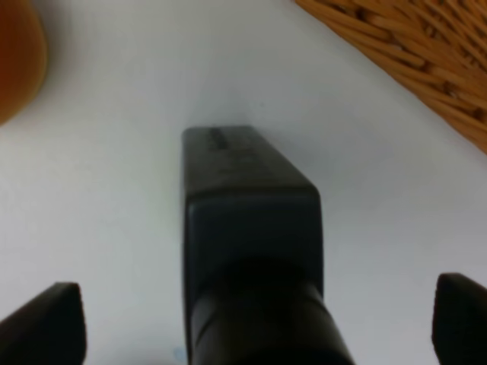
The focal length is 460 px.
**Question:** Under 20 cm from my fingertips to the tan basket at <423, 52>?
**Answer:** yes

